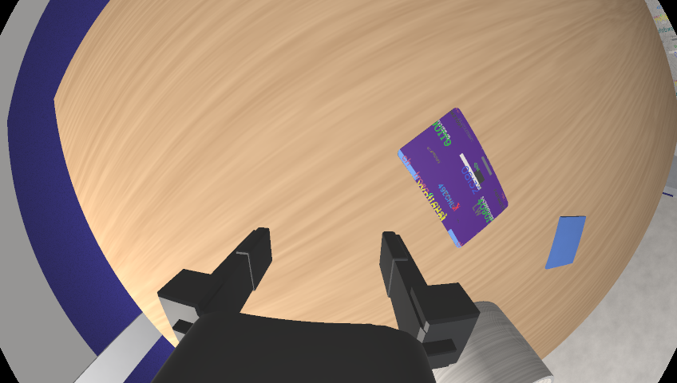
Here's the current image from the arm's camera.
Question: Of the tile @ (x=565, y=241) and the mug @ (x=495, y=353), which one is farther from the camera?
Answer: The tile.

Question: Can you estimate how far the tile @ (x=565, y=241) is from the card @ (x=455, y=176)?
Answer: Approximately 15.9 centimetres.

Question: Say the depth of the surface at (x=584, y=177).
Answer: Approximately 13.7 centimetres.

Question: depth of the card @ (x=455, y=176)
Answer: Approximately 14.1 centimetres.

